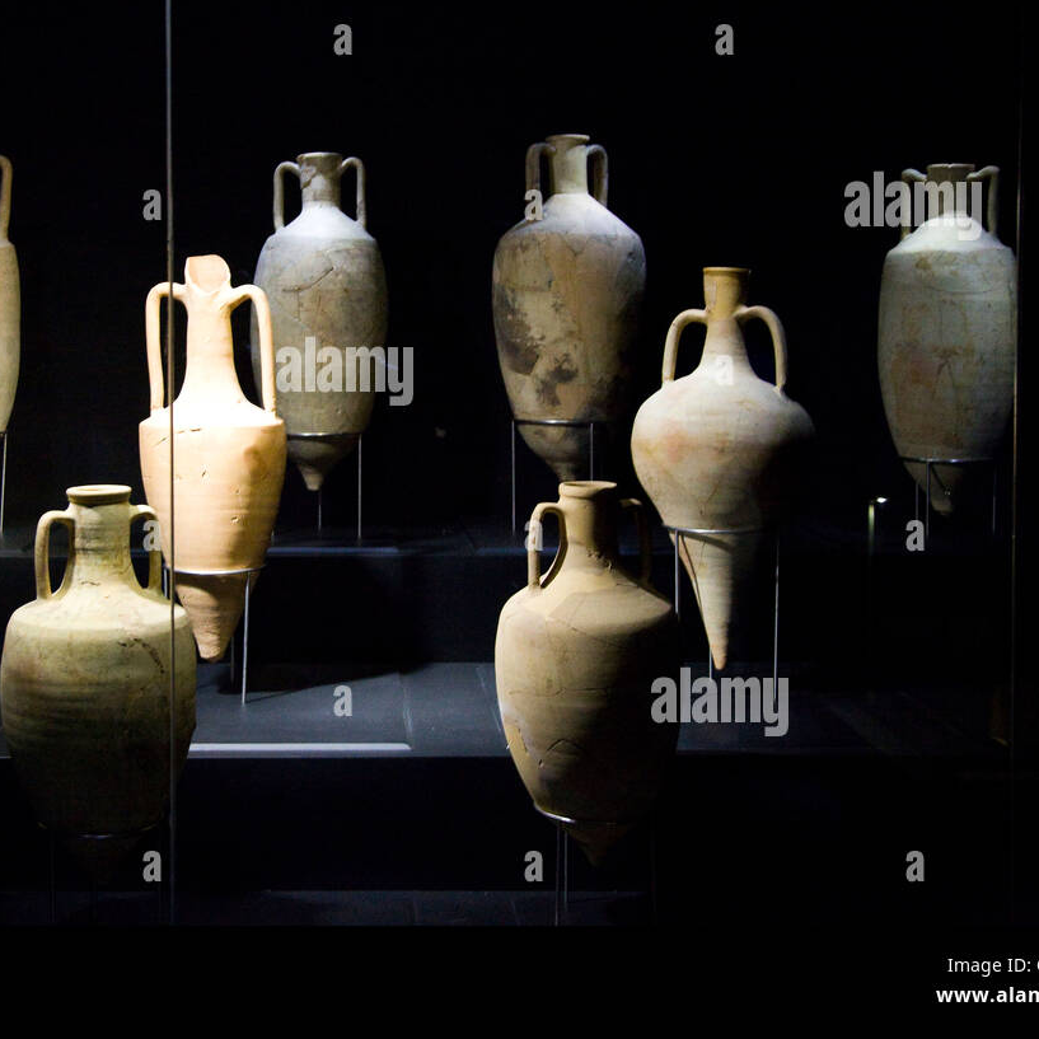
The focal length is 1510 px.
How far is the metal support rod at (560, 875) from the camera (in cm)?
256.8
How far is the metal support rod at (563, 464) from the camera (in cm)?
345.1
